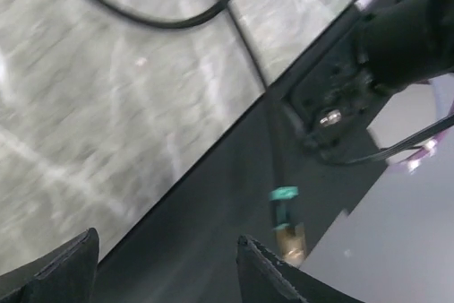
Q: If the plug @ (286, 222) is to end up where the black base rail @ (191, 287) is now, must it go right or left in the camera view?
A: left
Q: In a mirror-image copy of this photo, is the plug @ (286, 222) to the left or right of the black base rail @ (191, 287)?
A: left
